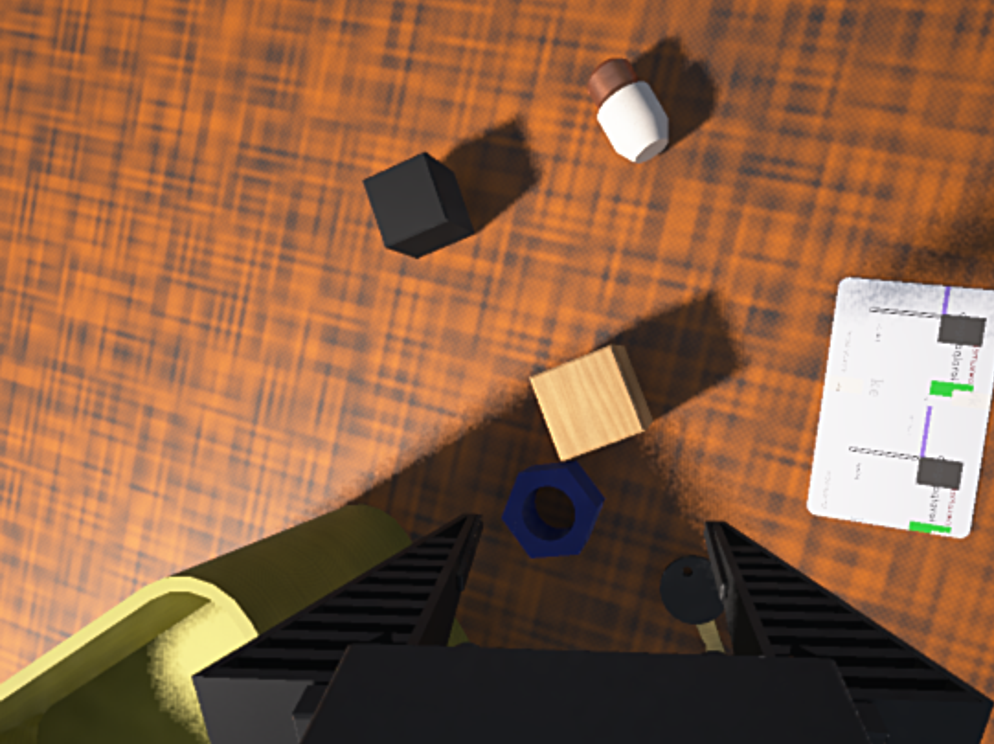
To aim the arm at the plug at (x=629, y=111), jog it 0 inches to the right and 4 inches up.
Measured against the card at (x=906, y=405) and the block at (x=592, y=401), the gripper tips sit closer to the block.
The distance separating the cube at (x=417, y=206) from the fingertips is 5 inches.
